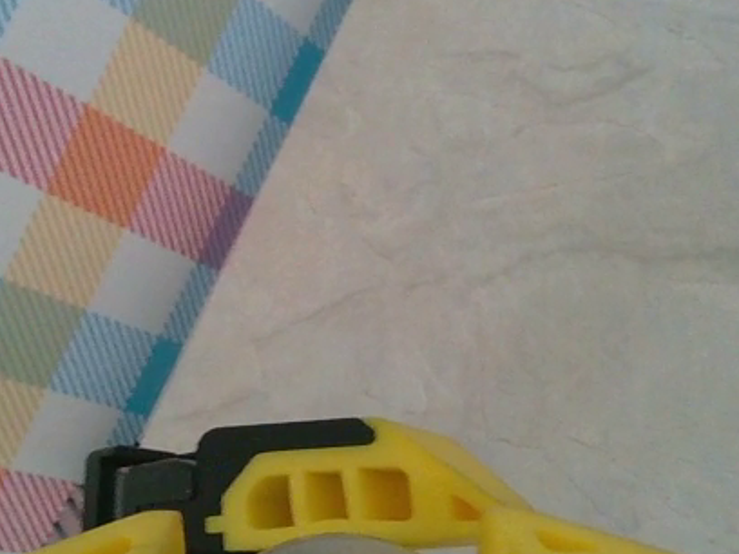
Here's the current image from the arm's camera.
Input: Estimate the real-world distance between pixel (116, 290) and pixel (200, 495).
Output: 22.5in
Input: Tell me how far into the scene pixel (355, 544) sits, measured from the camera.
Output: 3.7in
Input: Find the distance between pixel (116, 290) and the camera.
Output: 26.7in
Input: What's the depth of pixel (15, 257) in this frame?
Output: 23.8in
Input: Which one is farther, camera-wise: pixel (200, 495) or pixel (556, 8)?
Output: pixel (556, 8)
